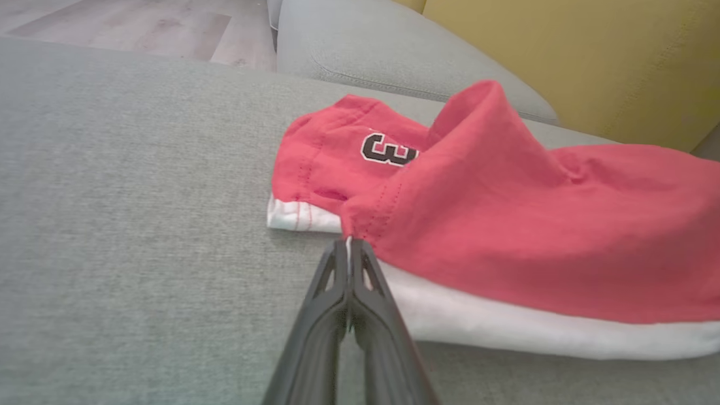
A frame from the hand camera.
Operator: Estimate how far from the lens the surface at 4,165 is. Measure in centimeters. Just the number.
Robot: 13.4
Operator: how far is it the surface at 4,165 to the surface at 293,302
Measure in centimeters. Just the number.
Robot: 14.9
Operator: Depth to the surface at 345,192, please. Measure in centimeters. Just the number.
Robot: 16.3
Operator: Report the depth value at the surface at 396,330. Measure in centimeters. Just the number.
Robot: 6.8
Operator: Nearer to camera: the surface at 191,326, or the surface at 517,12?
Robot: surface at 191,326
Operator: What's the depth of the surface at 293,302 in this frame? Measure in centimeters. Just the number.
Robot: 12.1
